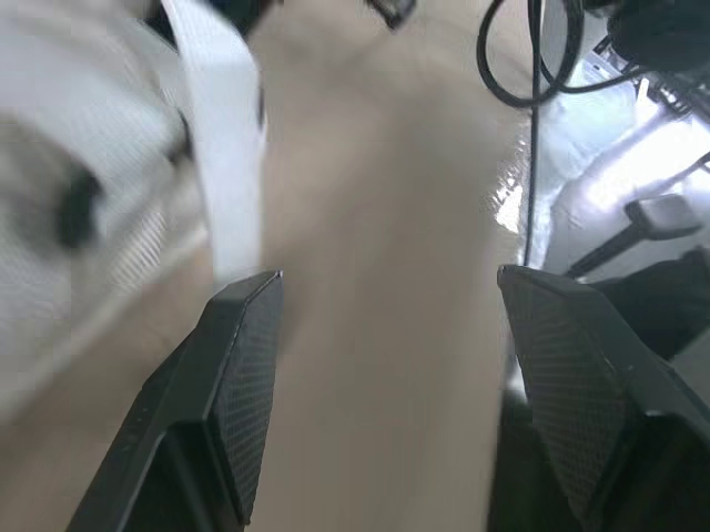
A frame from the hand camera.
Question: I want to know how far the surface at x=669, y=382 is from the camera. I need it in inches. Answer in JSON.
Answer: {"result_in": 2.4}

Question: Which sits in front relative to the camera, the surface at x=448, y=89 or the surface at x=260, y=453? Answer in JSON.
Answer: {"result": "surface at x=260, y=453"}

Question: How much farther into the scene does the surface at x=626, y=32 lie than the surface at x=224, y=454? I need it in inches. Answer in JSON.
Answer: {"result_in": 7.4}

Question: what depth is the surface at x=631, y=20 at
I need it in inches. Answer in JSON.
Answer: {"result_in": 9.6}

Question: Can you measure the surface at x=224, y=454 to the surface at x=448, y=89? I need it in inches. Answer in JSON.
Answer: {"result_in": 12.4}

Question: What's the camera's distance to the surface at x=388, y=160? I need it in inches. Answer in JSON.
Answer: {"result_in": 9.8}

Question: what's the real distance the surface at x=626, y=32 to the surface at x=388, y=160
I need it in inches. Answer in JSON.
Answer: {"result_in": 6.1}

